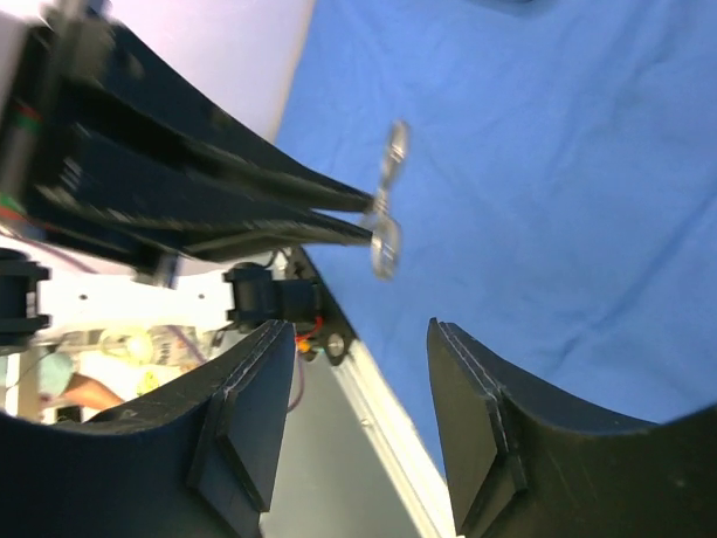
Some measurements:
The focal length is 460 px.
How far is the surface at 550,357 away from the surface at 212,296? 38.4cm
Let me know the depth of the surface at 133,165. 14.1cm
What's the as-the-crow-flies distance from the surface at 68,501 to the surface at 193,222? 12.2cm
Give me the range from the camera to the surface at 550,357. 35.5cm
distance from camera to the surface at 510,145? 38.5cm
I'm checking: the surface at 571,29 further than 50cm from the camera? (yes/no) no
Which is closest to the camera between the surface at 212,296 and the surface at 68,501? the surface at 68,501
